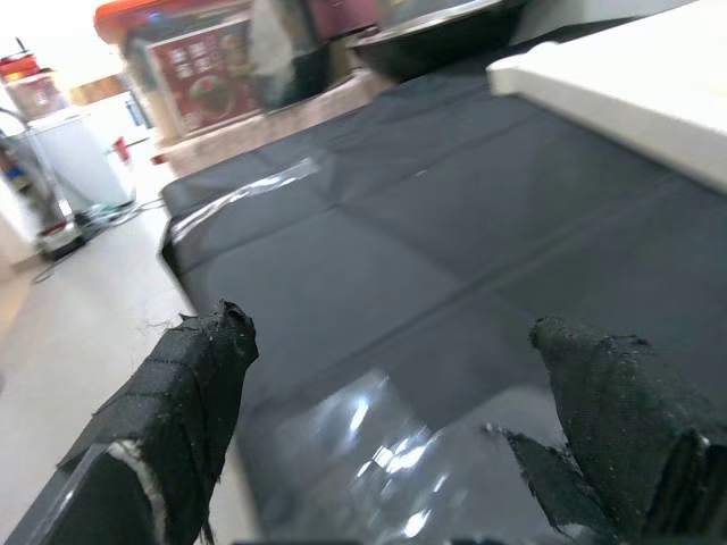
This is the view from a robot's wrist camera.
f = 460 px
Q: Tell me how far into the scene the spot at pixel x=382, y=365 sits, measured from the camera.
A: Looks like 0.22 m.
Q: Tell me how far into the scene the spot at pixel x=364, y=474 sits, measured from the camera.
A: Looks like 0.17 m.
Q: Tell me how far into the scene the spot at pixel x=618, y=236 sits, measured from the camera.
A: Looks like 0.26 m.
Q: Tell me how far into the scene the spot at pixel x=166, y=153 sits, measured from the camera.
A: Looks like 0.96 m.
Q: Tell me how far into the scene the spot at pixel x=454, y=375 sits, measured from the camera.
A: Looks like 0.21 m.
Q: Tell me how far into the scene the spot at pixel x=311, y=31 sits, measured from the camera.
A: Looks like 1.04 m.
